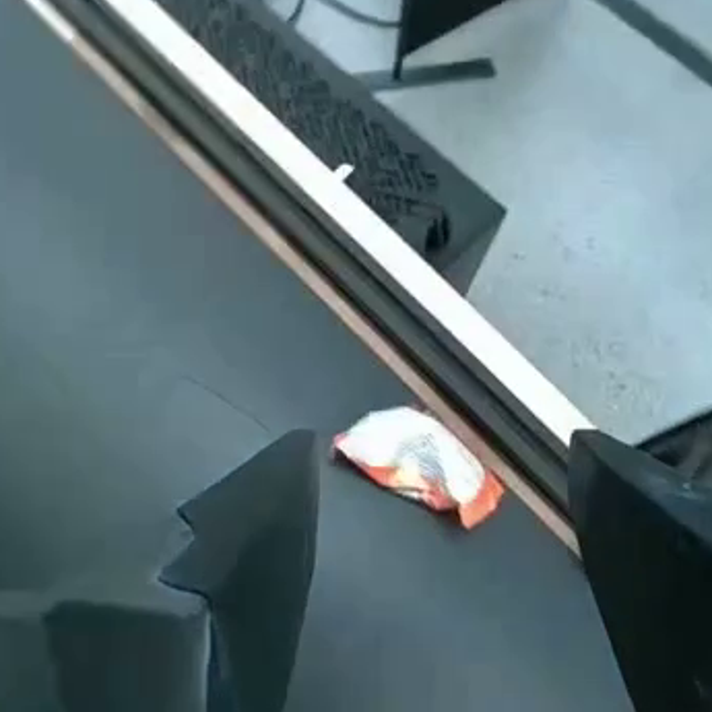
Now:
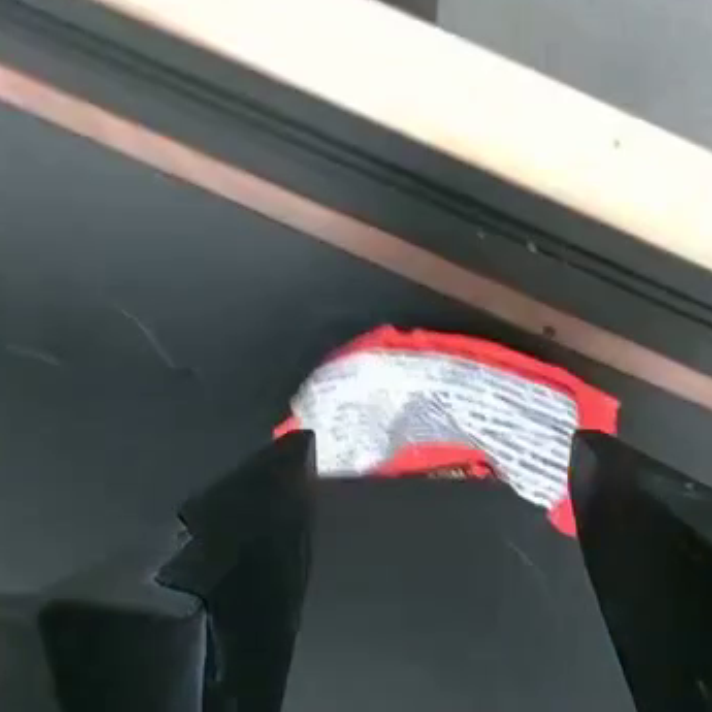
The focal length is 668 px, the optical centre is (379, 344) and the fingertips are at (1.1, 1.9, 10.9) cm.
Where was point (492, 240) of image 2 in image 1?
[461, 384]
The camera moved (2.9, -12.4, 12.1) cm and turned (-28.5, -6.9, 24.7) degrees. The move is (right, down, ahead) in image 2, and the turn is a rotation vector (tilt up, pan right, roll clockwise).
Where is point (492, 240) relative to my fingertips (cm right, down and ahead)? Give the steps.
Match in image 1: (461, 384)
Lens distortion: small
Without the rotation = (461, 384) rotated by (28.5, 6.9, -24.7) degrees = (490, -26)
Disparity in y = -26 - 240 = -266 px
Pixels from centre = -26 - 344 = -370 px
Depth = (focal length * move down - pixels from centre * move ahead) / disparity = (668 * (-12.4) - (-370) * 12.1) / (-266) = (-8283.2 - (-4477)) / (-266) = -3806.2 / (-266) = 14.3 cm
Right of the camera = (x - centre x) * depth / focal length = (492 - 379) * 14.3 / 668 = 2.4 cm
Down from the camera = (y - centre y) * depth / focal length = (240 - 344) * 14.3 / 668 = -2.2 cm
Offset = (right, down, depth) - fingertips = (2.4, -2.2, 14.3) - (1.1, 1.9, 10.9) = (1.3, -4.1, 3.4) cm
Is that point where the fingertips would close? no
